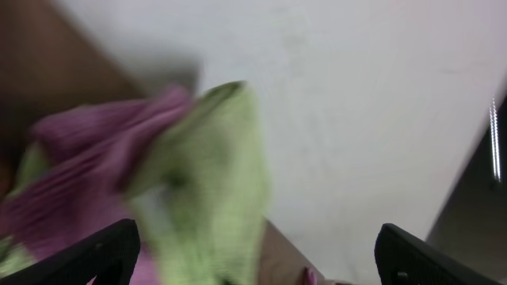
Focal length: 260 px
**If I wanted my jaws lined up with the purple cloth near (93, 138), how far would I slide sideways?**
Approximately 10.3 cm to the left.

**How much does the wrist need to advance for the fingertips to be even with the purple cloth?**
7.7 cm from the fingertips.

